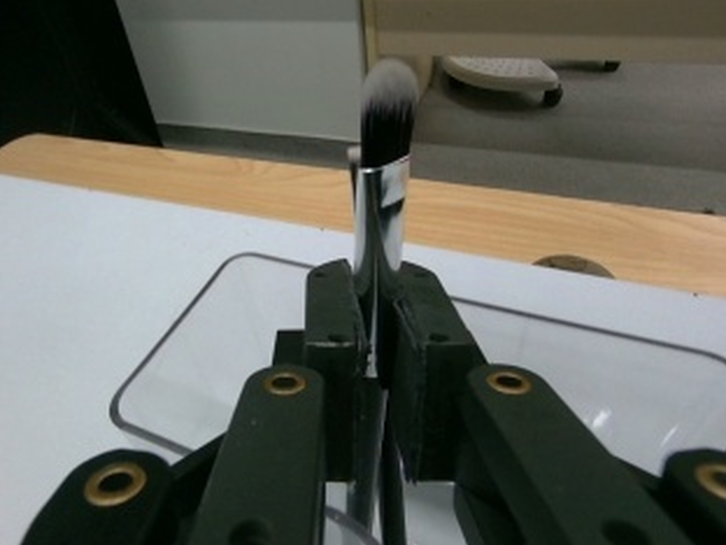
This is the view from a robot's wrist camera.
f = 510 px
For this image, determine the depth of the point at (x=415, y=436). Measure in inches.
3.2
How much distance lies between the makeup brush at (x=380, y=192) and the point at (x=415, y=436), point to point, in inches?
1.6
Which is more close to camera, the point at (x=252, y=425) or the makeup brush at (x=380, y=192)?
point at (x=252, y=425)
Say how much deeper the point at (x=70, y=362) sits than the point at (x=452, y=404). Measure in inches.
6.9
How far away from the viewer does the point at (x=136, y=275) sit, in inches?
11.8
